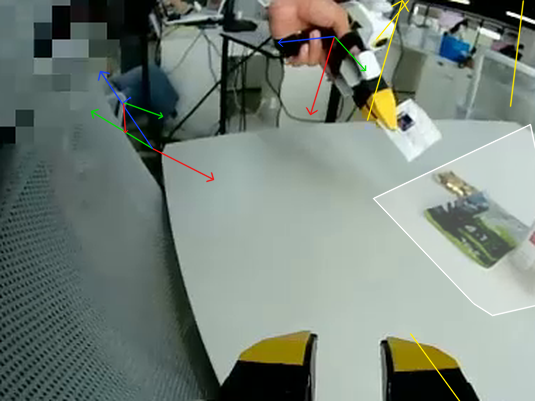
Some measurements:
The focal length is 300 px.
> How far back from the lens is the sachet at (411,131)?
31.5cm
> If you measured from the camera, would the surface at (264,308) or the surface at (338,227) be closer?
the surface at (264,308)
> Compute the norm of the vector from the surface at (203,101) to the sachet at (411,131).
153.3cm
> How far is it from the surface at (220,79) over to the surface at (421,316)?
164.7cm
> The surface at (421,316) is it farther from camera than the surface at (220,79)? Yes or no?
no
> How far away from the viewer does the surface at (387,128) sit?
31.8cm
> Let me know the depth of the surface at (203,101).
165.8cm
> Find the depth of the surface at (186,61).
151.5cm
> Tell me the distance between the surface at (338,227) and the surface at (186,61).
154.9cm
